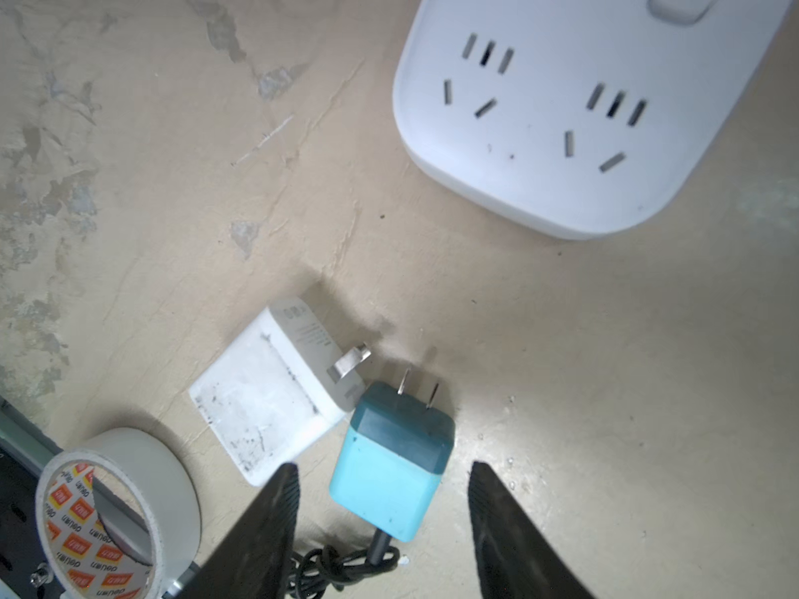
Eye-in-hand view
**To grab the white power strip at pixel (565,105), should the gripper move toward the left or right side of the image?
A. left
B. right**
B

**If this photo were printed on clear film and viewed from the back, would the teal plug be on the left or right of the white power strip?
A. right
B. left**
A

**In image coordinates where y increases downward, which object has the bigger y value: the white power strip or the teal plug?
A. the teal plug
B. the white power strip**
A

